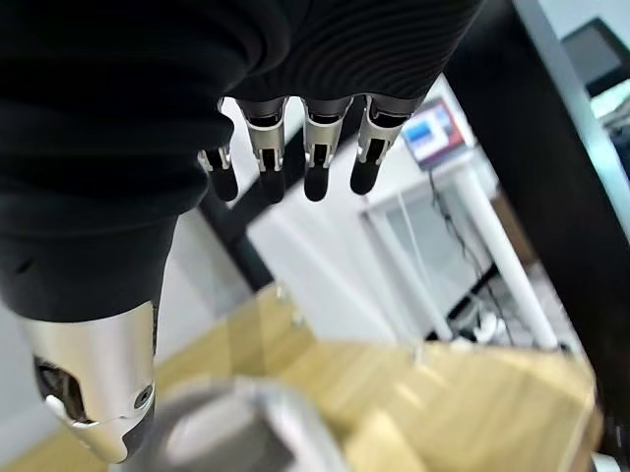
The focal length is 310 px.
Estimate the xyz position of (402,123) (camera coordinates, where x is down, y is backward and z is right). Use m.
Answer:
(-0.048, -0.117, 0.038)

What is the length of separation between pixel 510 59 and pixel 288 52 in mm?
163

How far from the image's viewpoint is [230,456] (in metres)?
0.177

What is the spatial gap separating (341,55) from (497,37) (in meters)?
0.149

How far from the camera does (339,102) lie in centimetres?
9.9

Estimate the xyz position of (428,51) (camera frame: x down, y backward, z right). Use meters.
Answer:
(-0.045, -0.070, 0.029)

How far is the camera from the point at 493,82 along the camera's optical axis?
175 mm

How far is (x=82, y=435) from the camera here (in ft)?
0.245

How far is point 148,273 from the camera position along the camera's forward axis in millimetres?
63

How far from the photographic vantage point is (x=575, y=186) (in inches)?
7.15

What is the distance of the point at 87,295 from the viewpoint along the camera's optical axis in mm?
57

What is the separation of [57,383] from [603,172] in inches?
10.18

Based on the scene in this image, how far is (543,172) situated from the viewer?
0.186 m

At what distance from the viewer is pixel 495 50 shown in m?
0.166

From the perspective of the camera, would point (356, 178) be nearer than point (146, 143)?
No

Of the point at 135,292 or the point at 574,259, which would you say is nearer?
the point at 135,292

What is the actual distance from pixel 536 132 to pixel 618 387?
17.3 centimetres

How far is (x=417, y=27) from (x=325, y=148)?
89 millimetres

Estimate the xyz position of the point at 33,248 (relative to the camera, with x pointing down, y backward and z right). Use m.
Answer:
(0.000, -0.050, -0.043)
